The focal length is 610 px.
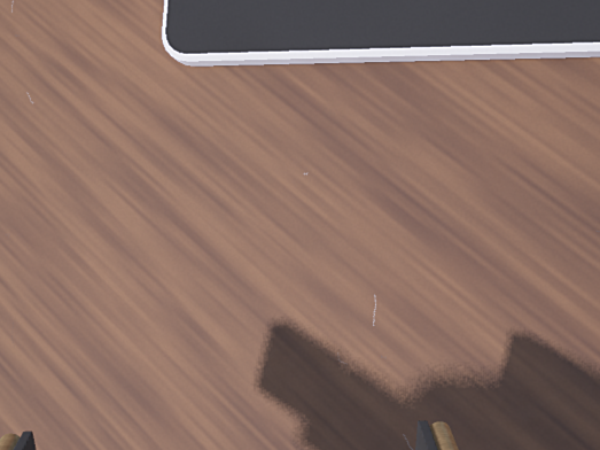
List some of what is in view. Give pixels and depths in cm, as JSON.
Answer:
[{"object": "phone", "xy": [404, 1], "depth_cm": 19.3}]

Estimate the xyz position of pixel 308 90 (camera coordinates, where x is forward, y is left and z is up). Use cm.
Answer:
(20.6, -0.3, 4.6)

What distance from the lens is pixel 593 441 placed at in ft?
0.58

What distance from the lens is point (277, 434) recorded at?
19.9 cm

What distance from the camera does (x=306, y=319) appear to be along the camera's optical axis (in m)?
0.20

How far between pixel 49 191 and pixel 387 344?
13.5 centimetres

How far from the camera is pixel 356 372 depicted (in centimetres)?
19.5

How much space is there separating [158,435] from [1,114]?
13.6 centimetres

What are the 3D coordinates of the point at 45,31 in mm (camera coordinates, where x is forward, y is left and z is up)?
(232, 98, 75)

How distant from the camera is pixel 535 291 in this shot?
0.18 m

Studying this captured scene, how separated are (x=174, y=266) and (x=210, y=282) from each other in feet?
0.05

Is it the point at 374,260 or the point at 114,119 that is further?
the point at 114,119

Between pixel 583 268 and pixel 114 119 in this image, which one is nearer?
pixel 583 268

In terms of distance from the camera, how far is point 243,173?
20.9 cm

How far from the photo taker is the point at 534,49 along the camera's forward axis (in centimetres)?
18.4

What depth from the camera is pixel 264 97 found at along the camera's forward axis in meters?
0.21

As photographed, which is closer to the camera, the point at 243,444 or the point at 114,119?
the point at 243,444

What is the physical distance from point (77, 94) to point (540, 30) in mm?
162
